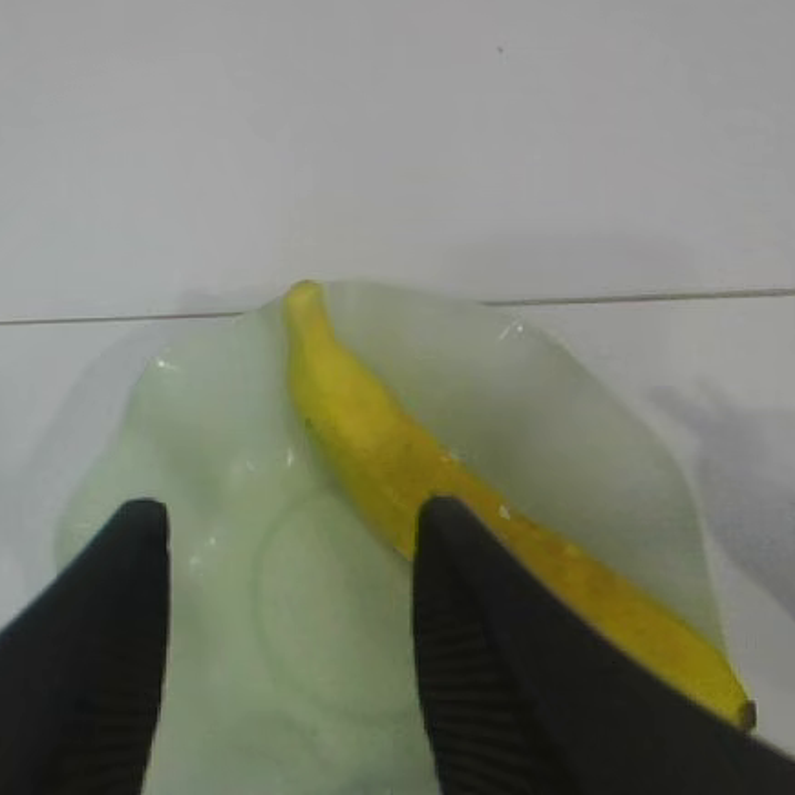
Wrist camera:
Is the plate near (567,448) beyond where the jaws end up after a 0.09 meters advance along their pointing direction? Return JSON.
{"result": true}
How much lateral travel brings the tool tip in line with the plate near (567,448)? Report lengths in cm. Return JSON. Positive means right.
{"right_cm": 10.7}
